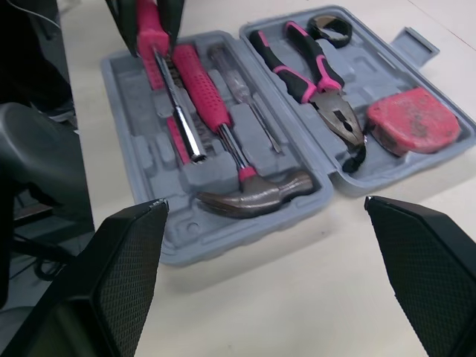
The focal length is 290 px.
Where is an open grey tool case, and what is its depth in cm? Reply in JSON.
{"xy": [224, 237], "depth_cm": 17.2}
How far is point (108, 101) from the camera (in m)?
0.25
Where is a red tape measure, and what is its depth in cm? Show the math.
Position in the image: (413, 119)
Endpoints: (374, 136), (451, 111)
Apparent size = sqrt((451 - 374)**2 + (136 - 111)**2) = 81 px
True size ~ 6.0 cm
Depth = focal length * true size / apparent size = 290 * 6.0 / 81 = 21.5 cm
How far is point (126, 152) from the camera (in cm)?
20.4
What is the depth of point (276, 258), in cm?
17.9
